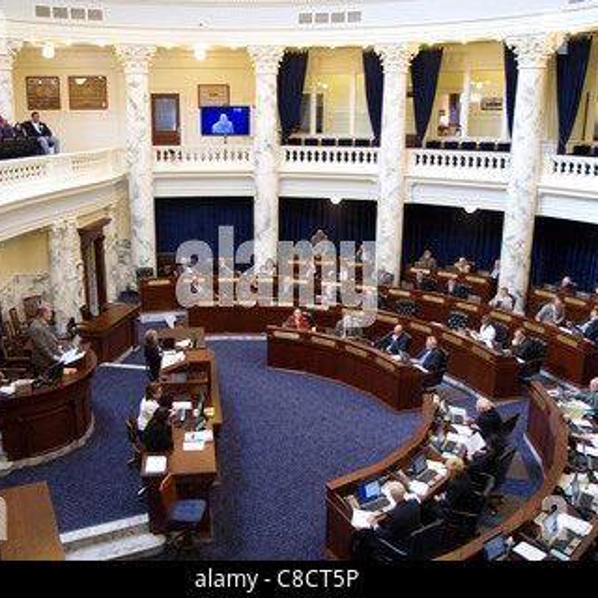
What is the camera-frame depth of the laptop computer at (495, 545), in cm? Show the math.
Edges: (495, 535), (495, 560)
Actual size across the line of sight ≈ 21.9 cm
Apparent size = 560 - 535 = 25 px
Focal length ≈ 690 px
Distance from the camera = focal length · actual size / apparent size = 690 · 21.9 / 25 = 604.4 cm
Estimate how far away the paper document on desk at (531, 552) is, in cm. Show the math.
Edges: (515, 545), (543, 560)
Actual size across the line of sight ≈ 27.9 cm
Apparent size = √((543 - 515)² + (560 - 545)²) = 32 px
Distance from the camera = focal length · actual size / apparent size = 690 · 27.9 / 32 = 601.6 cm
